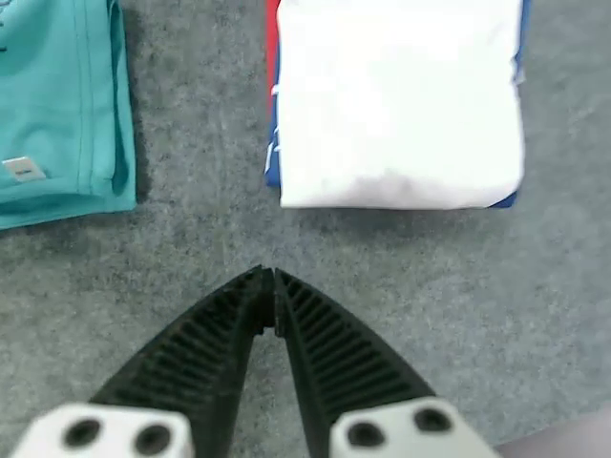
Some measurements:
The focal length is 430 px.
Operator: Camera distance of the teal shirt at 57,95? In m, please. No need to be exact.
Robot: 0.26 m
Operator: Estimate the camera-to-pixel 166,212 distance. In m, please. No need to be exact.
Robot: 0.28 m
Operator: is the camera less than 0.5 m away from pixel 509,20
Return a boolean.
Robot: true
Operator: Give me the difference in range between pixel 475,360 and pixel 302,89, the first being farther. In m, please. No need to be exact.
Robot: 0.07 m
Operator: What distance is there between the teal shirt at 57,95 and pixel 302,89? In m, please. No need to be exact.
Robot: 0.14 m
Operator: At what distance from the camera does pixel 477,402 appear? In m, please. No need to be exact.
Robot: 0.33 m
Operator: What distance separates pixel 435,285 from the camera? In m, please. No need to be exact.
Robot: 0.33 m
